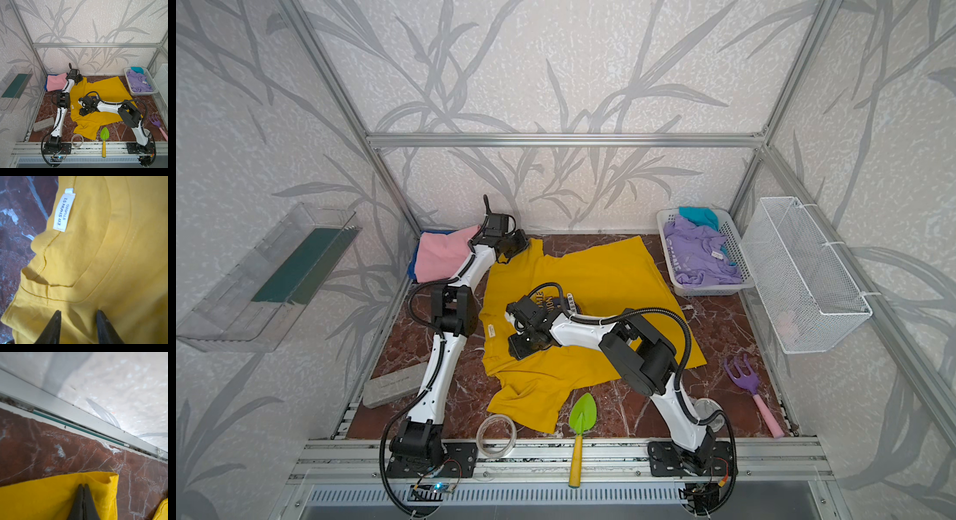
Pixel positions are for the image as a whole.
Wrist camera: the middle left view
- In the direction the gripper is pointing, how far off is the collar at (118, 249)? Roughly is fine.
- 0.02 metres
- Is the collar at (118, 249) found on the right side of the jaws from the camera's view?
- Yes
